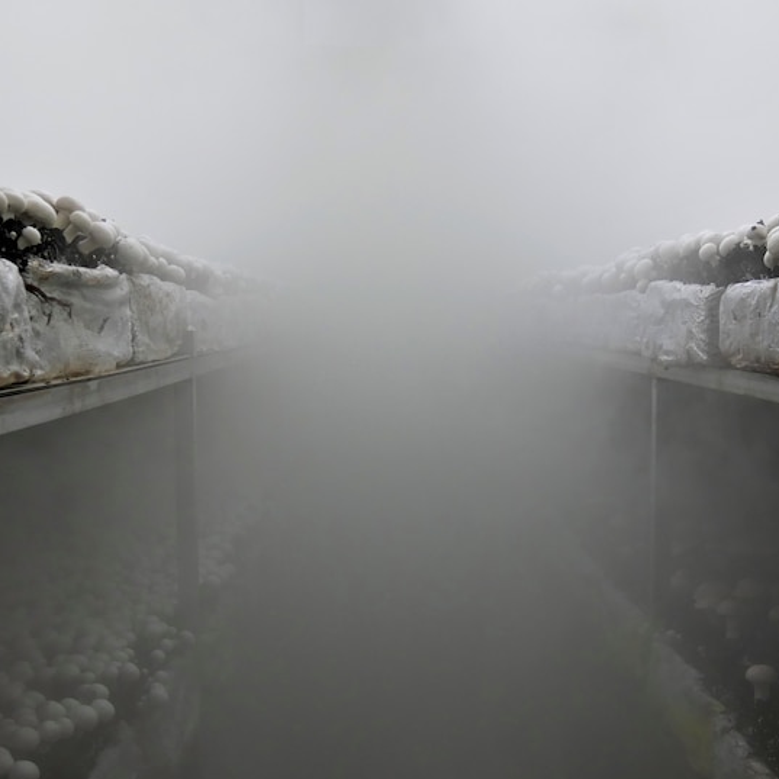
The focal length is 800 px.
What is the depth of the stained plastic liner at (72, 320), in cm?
169.7
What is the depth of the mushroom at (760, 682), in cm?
195.4
